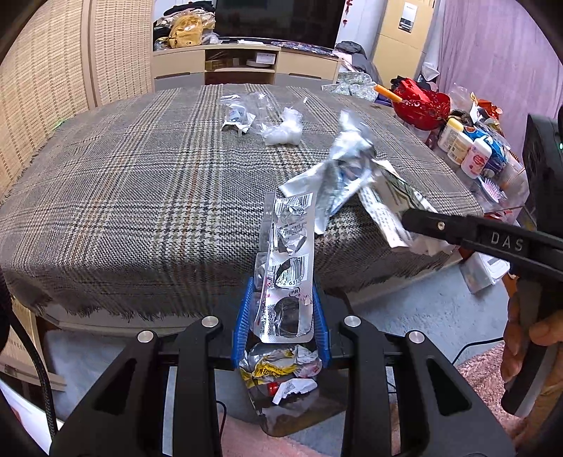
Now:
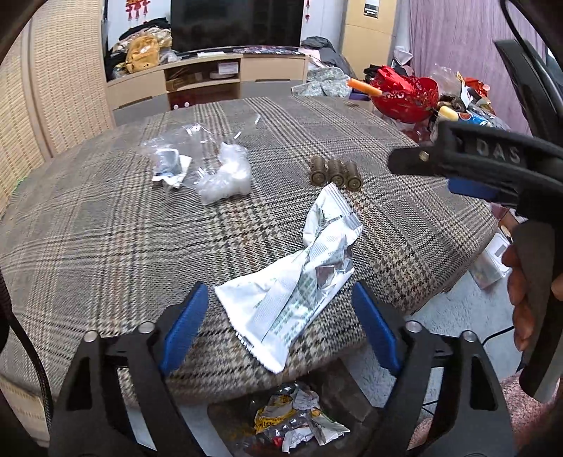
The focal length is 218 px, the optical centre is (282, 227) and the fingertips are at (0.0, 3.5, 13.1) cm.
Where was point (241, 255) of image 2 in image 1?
[294, 174]
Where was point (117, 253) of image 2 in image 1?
[195, 163]
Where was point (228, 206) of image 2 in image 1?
[283, 149]
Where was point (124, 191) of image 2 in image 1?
[195, 129]
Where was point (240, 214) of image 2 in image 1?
[292, 154]
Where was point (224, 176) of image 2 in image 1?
[285, 128]
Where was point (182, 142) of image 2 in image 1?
[249, 104]
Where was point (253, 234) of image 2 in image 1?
[302, 165]
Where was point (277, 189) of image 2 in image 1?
[317, 146]
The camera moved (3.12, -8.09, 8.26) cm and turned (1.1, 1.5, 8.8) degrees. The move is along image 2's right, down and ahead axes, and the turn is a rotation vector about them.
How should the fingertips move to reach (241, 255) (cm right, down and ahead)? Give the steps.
In image 1: (294, 174)
Lens distortion: small
With the camera's turn undone = (294, 174) rotated by (-1.1, -1.5, -8.8) degrees = (280, 178)
Shift in y = 178 − 255 = -77 px
Pixels from centre = 178 − 227 = -49 px
Depth = (focal length × move down − pixels from centre × move ahead) / shift = (218 × (-8.09) − (-49) × 8.26) / (-77) = (-1763.62 − (-404.74)) / (-77) = -1358.88 / (-77) = 17.6 cm
Right of the camera = (x − centre x) × depth / focal length = (241 − 282) × 17.6 / 218 = -3.3 cm
Down from the camera = (y − centre y) × depth / focal length = (255 − 227) × 17.6 / 218 = 2.3 cm
Offset = (right, down, depth) − fingertips = (-3.3, 2.3, 17.6) − (0.0, 3.5, 13.1) = (-3.3, -1.2, 4.5) cm
Between the fingers? no
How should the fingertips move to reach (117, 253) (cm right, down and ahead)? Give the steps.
In image 1: (195, 163)
Lens distortion: too large to triangulate
Depth ≈ 15.8 cm
Right of the camera ≈ -15.3 cm
Down from the camera ≈ 2.5 cm
Offset = (right, down, depth) − fingertips = (-15.3, 2.5, 15.8) − (0.0, 3.5, 13.1) = (-15.3, -1.0, 2.7) cm
Between the fingers? no
